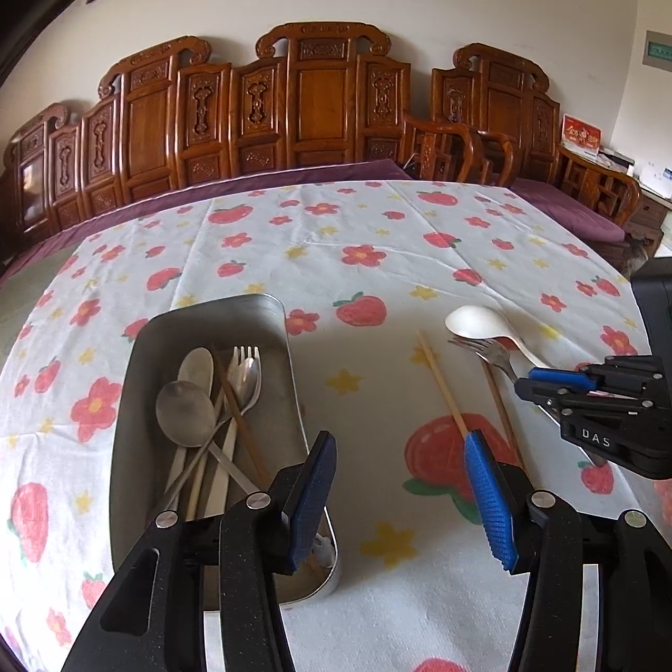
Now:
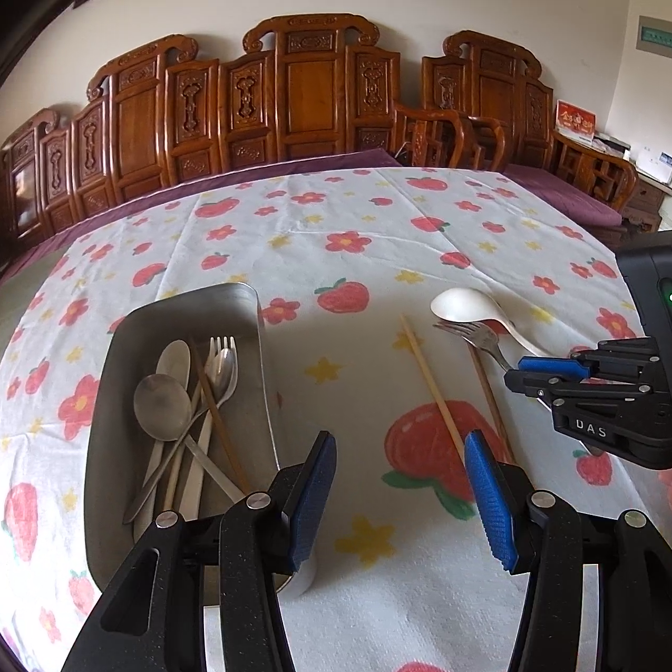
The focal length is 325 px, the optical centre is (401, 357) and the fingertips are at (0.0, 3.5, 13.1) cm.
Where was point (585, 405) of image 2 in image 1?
[591, 415]
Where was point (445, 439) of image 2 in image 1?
[461, 449]
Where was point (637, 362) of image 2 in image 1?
[641, 379]
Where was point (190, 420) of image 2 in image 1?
[214, 427]
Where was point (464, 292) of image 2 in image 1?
[476, 309]
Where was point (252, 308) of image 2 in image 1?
[276, 320]
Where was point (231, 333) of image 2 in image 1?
[255, 343]
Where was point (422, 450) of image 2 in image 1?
[440, 460]
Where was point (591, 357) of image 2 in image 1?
[598, 371]
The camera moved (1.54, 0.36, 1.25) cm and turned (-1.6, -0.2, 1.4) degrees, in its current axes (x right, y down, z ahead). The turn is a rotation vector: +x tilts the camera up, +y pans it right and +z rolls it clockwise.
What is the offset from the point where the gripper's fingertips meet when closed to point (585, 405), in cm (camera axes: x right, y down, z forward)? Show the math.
Match in image 1: (591, 415)
Lens distortion: too large to triangulate
Depth by eye ≈ 15.9 cm
Right of the camera ≈ 10.3 cm
Down from the camera ≈ 2.7 cm
From the fingertips = (right, down, depth) − fingertips = (10.3, 2.7, 15.9) − (0.0, 3.5, 13.1) = (10.3, -0.8, 2.8) cm
Between the fingers? no
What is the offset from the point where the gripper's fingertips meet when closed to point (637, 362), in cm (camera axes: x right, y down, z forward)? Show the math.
Match in image 1: (641, 379)
Lens distortion: too large to triangulate
Depth by eye ≈ 17.6 cm
Right of the camera ≈ 15.8 cm
Down from the camera ≈ 0.4 cm
From the fingertips = (right, down, depth) − fingertips = (15.8, 0.4, 17.6) − (0.0, 3.5, 13.1) = (15.8, -3.1, 4.5) cm
Between the fingers? no
